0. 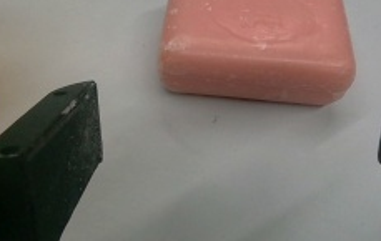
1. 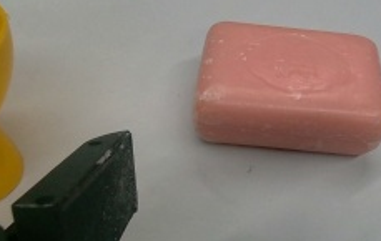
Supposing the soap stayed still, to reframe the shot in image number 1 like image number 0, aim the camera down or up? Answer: down
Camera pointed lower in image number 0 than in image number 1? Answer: yes
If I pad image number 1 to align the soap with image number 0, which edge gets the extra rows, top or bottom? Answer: bottom
